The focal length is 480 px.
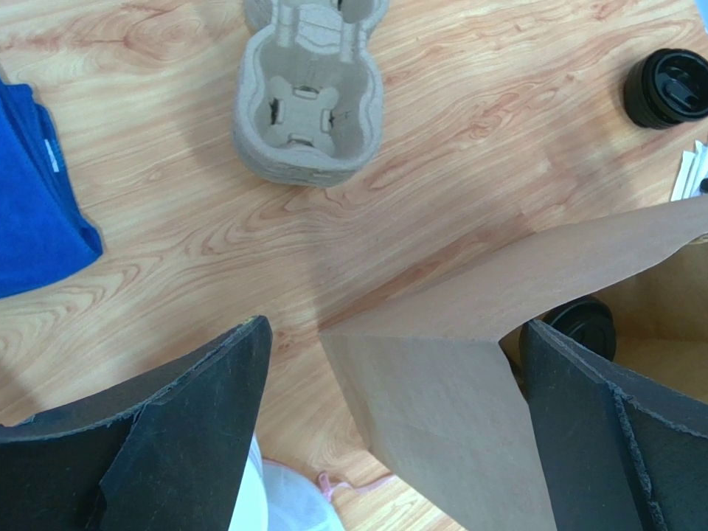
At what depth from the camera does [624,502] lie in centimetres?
7.6

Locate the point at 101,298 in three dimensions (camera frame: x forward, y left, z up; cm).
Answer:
(38.6, 19.4, -2.5)

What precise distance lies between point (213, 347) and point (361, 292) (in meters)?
0.331

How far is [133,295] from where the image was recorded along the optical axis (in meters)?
0.392

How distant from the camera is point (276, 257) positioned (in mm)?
426

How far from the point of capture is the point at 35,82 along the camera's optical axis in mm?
386

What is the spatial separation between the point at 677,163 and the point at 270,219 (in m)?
0.514

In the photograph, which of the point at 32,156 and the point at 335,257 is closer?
the point at 32,156

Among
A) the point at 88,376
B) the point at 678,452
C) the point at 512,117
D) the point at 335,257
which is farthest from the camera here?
the point at 512,117

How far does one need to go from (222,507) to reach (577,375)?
85mm

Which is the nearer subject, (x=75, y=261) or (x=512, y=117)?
(x=75, y=261)

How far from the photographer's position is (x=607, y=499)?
3.23 inches

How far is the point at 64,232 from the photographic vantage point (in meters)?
0.354

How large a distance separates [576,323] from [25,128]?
1.401 feet

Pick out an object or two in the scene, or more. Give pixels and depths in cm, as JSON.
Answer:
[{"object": "round black lid", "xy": [583, 323], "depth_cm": 35.4}]

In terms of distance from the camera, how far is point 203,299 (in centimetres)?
40.6

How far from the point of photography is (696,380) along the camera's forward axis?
1.020ft

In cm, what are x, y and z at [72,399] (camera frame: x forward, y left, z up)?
(37.5, 20.9, -10.0)
